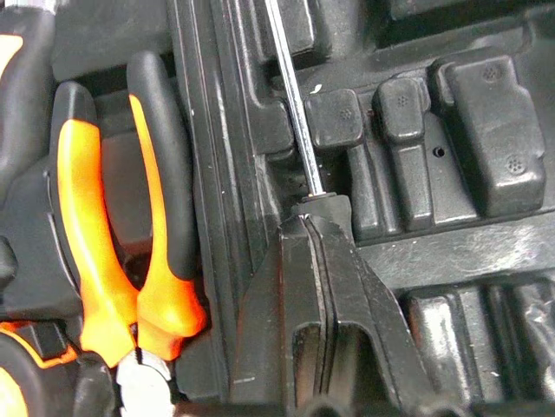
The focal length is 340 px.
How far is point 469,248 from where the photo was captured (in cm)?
9.2

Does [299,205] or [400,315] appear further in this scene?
[299,205]

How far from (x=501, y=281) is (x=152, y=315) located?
9.5cm

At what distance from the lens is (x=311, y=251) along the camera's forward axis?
0.070 metres

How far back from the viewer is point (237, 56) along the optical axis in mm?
102

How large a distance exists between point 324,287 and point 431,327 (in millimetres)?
41

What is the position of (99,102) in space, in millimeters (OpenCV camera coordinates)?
(-65, -40, 124)

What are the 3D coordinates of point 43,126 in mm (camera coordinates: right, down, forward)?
(-85, -31, 123)

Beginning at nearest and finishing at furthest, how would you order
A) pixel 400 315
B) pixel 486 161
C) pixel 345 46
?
1. pixel 400 315
2. pixel 486 161
3. pixel 345 46

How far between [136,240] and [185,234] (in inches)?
0.84

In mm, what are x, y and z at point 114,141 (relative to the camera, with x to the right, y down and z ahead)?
(-54, -23, 114)

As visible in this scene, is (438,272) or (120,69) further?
(120,69)

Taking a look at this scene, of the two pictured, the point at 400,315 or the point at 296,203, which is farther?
the point at 296,203

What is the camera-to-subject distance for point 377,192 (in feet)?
0.313

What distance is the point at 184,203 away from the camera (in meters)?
0.098

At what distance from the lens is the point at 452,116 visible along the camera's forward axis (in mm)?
94

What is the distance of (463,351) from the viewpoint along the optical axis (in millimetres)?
82

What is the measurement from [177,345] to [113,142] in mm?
69

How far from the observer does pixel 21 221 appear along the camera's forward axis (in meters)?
0.110

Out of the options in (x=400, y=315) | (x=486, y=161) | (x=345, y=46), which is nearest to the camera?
(x=400, y=315)

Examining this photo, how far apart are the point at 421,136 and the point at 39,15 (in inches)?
5.86

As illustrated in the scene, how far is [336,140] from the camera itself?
0.096 metres
